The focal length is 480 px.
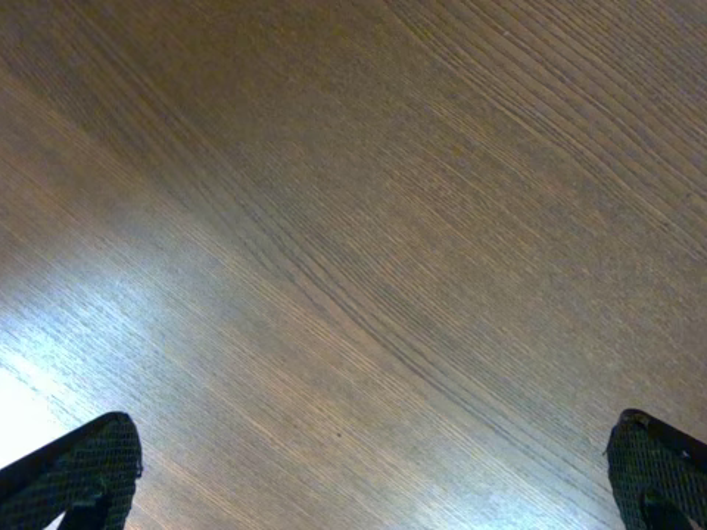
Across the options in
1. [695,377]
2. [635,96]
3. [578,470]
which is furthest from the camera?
[578,470]

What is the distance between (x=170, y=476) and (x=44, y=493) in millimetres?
341

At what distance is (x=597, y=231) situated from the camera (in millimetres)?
276

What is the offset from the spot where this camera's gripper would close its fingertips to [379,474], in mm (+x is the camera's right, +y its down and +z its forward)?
(14, 114, 241)

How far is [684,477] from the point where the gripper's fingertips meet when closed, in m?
0.053

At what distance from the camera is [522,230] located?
285 mm

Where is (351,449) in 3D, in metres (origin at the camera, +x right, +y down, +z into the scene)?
(-0.001, 0.130, 0.337)

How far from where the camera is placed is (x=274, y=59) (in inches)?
11.63

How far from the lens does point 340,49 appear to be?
28.6cm

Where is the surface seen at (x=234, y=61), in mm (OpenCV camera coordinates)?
(-73, -127, 300)

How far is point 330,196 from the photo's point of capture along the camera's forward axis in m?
0.305

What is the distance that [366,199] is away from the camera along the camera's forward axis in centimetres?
30.0

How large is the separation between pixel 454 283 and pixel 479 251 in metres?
0.026

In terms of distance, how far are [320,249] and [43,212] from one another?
7.99 inches

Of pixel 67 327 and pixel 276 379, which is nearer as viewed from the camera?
pixel 276 379

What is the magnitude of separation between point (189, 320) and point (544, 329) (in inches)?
9.43

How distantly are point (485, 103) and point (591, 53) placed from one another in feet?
0.207

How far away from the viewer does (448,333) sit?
0.306m

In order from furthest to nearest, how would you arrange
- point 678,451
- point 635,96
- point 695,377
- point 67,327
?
point 67,327 → point 695,377 → point 635,96 → point 678,451

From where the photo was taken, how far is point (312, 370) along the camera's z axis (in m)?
0.330

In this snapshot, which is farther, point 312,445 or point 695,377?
point 312,445

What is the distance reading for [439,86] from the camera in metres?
0.279

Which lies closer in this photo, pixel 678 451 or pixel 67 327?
pixel 678 451

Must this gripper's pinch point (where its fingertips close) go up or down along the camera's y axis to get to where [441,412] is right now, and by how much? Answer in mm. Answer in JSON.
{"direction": "down", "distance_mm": 65}

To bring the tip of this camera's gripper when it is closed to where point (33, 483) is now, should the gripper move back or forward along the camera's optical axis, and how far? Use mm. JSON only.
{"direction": "back", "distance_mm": 26}

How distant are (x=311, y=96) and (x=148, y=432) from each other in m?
0.273

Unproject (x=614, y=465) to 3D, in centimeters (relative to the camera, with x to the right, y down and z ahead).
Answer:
(5.2, 4.0, 9.2)
